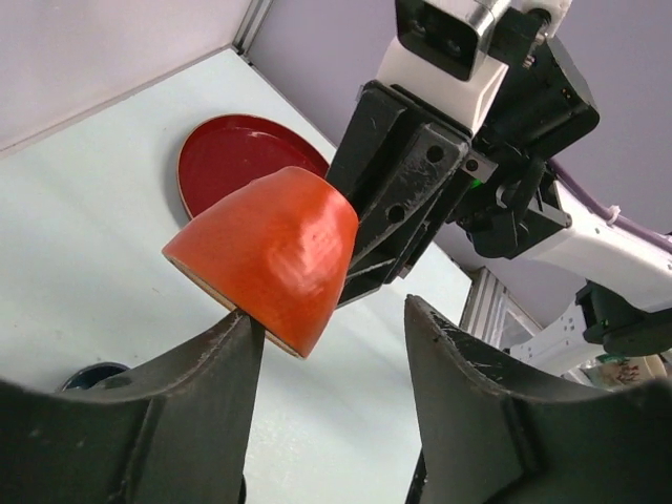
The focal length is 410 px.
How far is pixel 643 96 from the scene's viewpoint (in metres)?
0.61

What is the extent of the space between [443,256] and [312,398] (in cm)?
45.9

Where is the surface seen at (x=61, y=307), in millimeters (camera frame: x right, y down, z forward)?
(-314, 59, 458)

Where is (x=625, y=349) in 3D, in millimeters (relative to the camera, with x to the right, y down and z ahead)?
(308, 101, 437)

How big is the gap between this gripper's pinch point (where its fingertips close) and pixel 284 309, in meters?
0.03

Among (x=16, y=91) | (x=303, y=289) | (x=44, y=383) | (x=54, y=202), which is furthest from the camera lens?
(x=54, y=202)

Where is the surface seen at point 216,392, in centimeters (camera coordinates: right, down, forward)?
(-2.7, 3.1, 9.1)

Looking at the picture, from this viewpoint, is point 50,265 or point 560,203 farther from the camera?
point 50,265

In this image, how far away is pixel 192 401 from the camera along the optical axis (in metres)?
0.08

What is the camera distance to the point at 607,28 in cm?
58.0

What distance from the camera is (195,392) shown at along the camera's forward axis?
78mm

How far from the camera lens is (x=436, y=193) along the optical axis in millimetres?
205

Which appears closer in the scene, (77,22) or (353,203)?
(353,203)

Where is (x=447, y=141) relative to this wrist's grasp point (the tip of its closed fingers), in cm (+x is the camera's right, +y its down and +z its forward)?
(5.0, -6.9, 3.4)

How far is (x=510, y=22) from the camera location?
6.40 inches

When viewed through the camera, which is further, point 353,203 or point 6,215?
point 6,215

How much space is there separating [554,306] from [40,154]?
39.75 inches

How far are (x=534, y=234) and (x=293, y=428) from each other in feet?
1.33

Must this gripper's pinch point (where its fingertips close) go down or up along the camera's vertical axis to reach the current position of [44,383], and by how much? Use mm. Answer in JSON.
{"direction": "down", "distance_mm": 116}

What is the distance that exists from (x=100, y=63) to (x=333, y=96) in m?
0.44

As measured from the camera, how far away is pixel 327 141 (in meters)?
0.85

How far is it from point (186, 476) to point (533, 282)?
982 mm

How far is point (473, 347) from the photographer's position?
3.74 inches

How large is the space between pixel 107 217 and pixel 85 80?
0.18 metres

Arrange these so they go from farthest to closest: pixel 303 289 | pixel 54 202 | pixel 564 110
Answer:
pixel 54 202, pixel 564 110, pixel 303 289

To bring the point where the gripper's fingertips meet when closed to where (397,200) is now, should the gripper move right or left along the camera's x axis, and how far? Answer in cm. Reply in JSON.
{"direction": "right", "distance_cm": 3.0}

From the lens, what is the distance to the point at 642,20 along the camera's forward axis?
559mm
